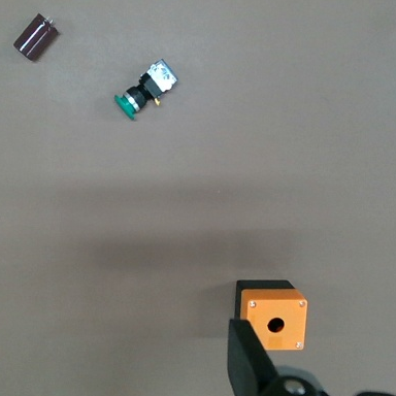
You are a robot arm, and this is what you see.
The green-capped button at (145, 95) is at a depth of 50 cm.
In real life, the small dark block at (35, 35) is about 6 cm long.
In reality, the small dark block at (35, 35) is 3 cm wide.
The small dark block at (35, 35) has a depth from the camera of 49 cm.
